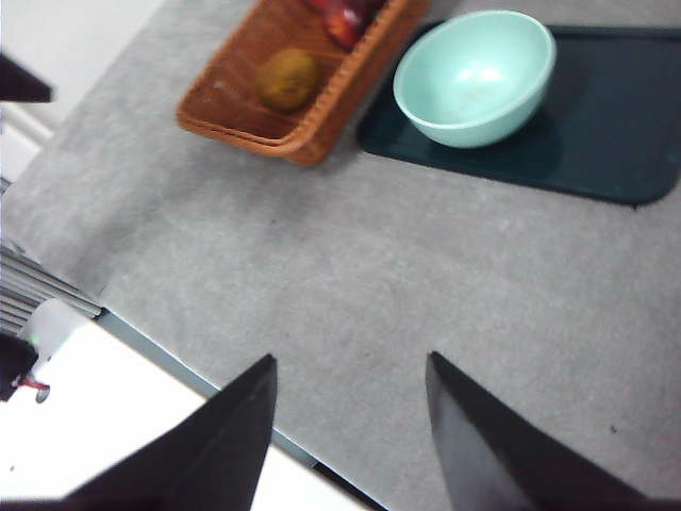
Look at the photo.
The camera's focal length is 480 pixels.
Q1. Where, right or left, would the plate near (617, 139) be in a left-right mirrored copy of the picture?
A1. Left.

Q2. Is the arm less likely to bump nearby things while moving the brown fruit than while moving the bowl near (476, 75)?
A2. Yes.

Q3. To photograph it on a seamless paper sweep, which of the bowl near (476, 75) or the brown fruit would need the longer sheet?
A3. The bowl.

